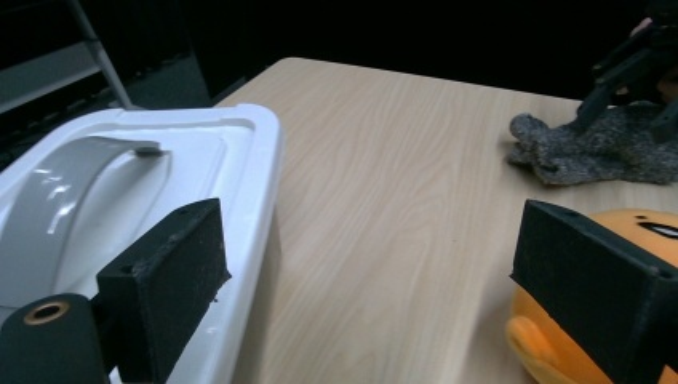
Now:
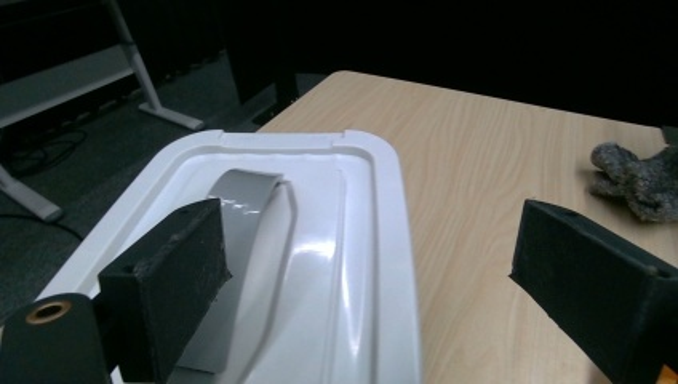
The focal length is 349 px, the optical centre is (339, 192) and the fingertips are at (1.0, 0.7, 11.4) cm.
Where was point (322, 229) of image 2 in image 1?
[188, 191]
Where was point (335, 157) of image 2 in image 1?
[223, 129]
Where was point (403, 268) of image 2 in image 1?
[251, 219]
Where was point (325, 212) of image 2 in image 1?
[195, 176]
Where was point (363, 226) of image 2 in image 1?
[230, 187]
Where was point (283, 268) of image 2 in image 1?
[142, 225]
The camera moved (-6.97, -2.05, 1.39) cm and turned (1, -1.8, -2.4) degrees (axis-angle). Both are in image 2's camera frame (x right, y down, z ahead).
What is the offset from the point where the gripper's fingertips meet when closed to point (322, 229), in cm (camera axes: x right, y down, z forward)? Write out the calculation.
In image 1: (188, 191)
Lens distortion: small
Without the rotation = (188, 191) rotated by (-1, 1.8, 2.4) degrees = (201, 191)
Shift in x = 201 - 322 = -121 px
Pixels from centre = 201 - 339 = -138 px
Depth = (focal length × move right - pixels from centre × move ahead) / shift = (349 × (-6.97) - (-138) × 1.39) / (-121) = (-2432.53 - (-191.82)) / (-121) = -2240.71 / (-121) = 18.5 cm
Right of the camera = (x - centre x) × depth / focal length = (322 - 339) × 18.5 / 349 = -0.9 cm
Down from the camera = (y - centre y) × depth / focal length = (229 - 192) × 18.5 / 349 = 2.0 cm
From the fingertips = (right, down, depth) - fingertips = (-0.9, 2.0, 18.5) - (1.0, 0.7, 11.4) = (-1.9, 1.3, 7.1) cm
Is that point where the fingertips would close? no
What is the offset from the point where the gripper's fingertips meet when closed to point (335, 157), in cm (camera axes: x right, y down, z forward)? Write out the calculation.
In image 1: (223, 129)
Lens distortion: small
Without the rotation = (223, 129) rotated by (-1, 1.8, 2.4) degrees = (238, 131)
Shift in x = 238 - 335 = -97 px
Pixels from centre = 238 - 339 = -101 px
Depth = (focal length × move right - pixels from centre × move ahead) / shift = (349 × (-6.97) - (-101) × 1.39) / (-97) = (-2432.53 - (-140.39)) / (-97) = -2292.14 / (-97) = 23.6 cm
Right of the camera = (x - centre x) × depth / focal length = (335 - 339) × 23.6 / 349 = -0.3 cm
Down from the camera = (y - centre y) × depth / focal length = (157 - 192) × 23.6 / 349 = -2.4 cm
From the fingertips = (right, down, depth) - fingertips = (-0.3, -2.4, 23.6) - (1.0, 0.7, 11.4) = (-1.3, -3.1, 12.2) cm
Is that point where the fingertips would close? no
